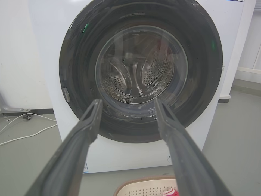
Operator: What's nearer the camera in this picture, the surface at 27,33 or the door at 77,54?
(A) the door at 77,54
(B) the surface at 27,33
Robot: A
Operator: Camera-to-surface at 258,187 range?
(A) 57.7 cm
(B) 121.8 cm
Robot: A
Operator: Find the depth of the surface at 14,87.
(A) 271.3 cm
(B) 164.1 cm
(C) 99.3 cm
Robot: C
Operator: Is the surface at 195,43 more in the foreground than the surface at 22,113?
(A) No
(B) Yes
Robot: B
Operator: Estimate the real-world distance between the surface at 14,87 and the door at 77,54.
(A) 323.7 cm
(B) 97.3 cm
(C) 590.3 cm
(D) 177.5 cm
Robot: B
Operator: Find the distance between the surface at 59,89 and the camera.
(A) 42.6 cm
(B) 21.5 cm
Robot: A
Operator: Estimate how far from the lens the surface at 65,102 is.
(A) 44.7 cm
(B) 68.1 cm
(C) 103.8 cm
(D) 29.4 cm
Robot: A
